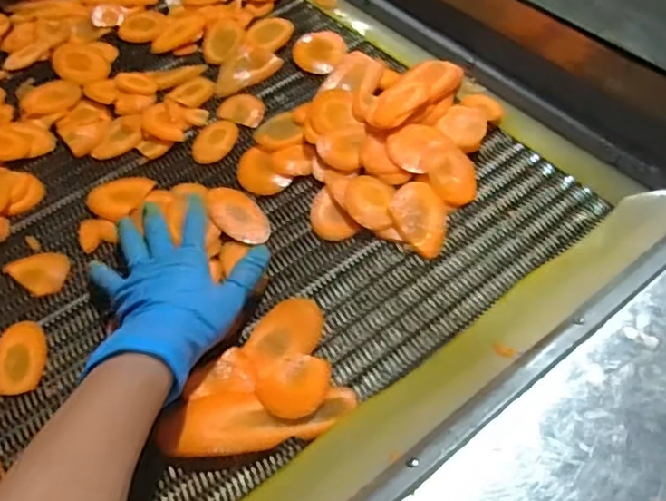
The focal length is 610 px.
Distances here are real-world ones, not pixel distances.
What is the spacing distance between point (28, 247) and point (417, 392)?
37.6 cm

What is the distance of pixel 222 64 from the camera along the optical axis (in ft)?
2.277

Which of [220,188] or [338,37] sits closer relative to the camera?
[220,188]

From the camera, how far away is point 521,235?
550mm

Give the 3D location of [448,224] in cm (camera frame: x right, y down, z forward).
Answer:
(10.3, -2.3, 54.9)

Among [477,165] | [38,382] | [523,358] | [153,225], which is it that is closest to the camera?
[523,358]

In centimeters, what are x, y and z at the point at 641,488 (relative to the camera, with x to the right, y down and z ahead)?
(18.4, 14.2, 36.9)

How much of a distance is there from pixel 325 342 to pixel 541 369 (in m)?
0.166

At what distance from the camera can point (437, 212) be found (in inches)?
21.50

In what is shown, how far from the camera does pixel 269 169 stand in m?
0.594

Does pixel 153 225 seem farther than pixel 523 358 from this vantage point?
Yes

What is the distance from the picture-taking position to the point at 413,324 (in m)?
0.505

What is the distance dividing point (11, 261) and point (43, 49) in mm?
320

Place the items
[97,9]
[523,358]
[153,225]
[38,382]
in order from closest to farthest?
[523,358] < [38,382] < [153,225] < [97,9]

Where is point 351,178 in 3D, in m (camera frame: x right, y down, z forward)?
(0.017, -0.067, 0.576)

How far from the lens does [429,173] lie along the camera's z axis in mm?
572

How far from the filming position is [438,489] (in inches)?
14.67

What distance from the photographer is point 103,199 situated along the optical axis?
1.889 feet

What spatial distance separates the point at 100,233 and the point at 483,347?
34.9 centimetres

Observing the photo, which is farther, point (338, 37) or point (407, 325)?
point (338, 37)

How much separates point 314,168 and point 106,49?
1.074 feet

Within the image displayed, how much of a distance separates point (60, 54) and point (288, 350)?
485 millimetres

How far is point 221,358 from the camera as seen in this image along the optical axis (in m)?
0.468
